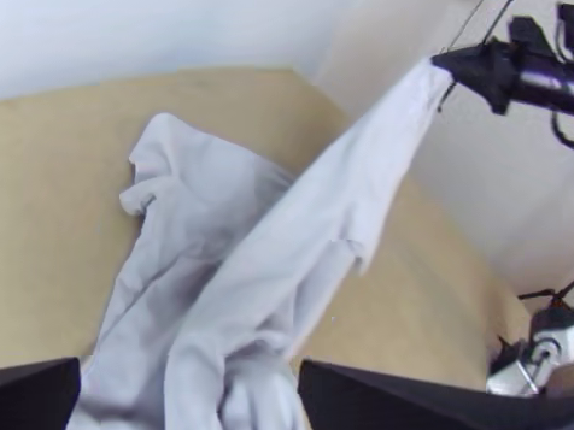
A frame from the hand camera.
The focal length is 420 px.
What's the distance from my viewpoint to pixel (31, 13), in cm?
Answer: 37.9 cm
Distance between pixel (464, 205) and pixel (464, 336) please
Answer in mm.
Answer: 1406 mm
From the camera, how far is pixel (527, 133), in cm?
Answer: 151.5 cm
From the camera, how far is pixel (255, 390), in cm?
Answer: 30.3 cm
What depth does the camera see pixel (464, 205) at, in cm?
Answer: 180.9 cm
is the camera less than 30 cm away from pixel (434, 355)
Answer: No
